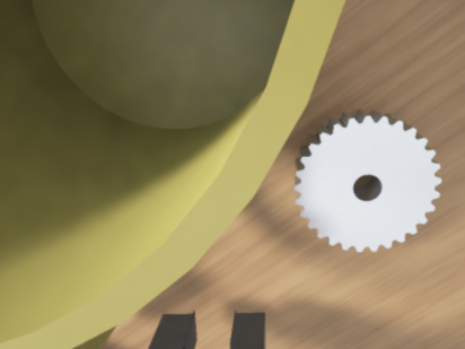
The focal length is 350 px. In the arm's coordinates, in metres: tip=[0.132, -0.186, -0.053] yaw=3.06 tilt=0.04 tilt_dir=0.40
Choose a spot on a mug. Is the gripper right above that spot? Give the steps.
Mug: pixel (130, 102)
Spot straight below the gripper: (222, 298)
Offset right in the image ≈ -0.027 m
Offset up in the image ≈ 0.083 m
Image right, in the arm's axes = (cos(yaw), sin(yaw)) = (cos(3.06), sin(3.06)) = (-0.997, 0.082)
Image up, in the arm's axes = (-sin(yaw), cos(yaw)) = (-0.082, -0.997)
Move = offset right · image right + offset up · image up = -0.027 · (-0.997, 0.082) + 0.083 · (-0.082, -0.997) = (0.020, -0.085) m
New position = tip + move = (0.132, -0.186) + (0.020, -0.085) = (0.152, -0.271) m
Length of the move = √(0.020² + (-0.085)²) = 0.087 m
Lined up (within 0.02 m)? 0.087 ≥ 0.02, so no
